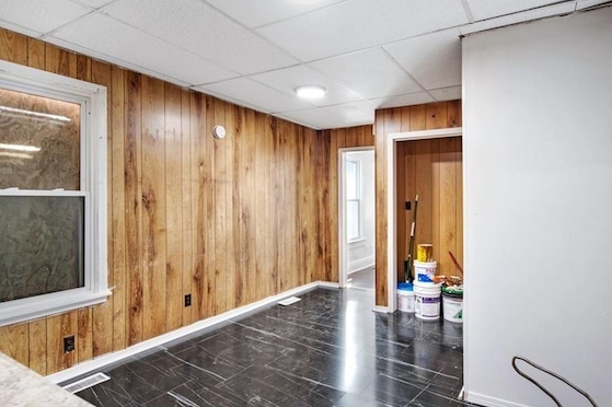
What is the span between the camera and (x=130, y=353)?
10.1ft

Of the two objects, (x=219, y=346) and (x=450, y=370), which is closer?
(x=450, y=370)

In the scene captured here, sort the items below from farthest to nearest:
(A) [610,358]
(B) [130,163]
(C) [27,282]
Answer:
1. (B) [130,163]
2. (C) [27,282]
3. (A) [610,358]

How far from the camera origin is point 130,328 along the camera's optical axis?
311cm

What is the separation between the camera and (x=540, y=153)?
2.11 metres

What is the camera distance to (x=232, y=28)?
2287 mm

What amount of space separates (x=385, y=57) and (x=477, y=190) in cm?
121

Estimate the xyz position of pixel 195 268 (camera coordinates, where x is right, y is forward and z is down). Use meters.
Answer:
(-1.09, 3.67, 0.65)

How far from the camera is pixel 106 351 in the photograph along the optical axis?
115 inches

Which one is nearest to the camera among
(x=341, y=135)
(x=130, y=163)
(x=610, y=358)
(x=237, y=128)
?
(x=610, y=358)

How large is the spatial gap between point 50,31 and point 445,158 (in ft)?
13.1

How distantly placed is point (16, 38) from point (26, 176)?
2.95 ft

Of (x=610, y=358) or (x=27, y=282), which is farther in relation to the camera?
(x=27, y=282)

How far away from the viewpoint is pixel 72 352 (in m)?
2.73

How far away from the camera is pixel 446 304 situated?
3.94 meters

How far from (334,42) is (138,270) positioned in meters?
2.43

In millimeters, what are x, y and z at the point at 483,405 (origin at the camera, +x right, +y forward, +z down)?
(1115, 2257, 1265)

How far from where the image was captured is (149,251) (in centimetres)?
325

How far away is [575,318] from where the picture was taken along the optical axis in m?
2.01

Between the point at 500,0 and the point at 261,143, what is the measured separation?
3130 millimetres

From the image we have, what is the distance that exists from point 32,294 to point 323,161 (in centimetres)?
391

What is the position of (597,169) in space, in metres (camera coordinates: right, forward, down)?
(1.62, 1.96, -0.19)

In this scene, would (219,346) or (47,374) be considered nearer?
(47,374)
